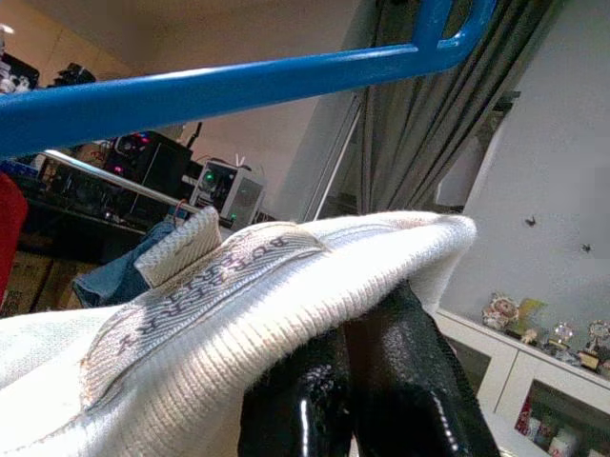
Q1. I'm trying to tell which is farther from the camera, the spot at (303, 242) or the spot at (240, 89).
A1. the spot at (240, 89)

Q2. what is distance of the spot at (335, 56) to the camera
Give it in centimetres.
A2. about 10.8 cm

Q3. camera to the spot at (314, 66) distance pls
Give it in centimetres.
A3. about 10.5 cm

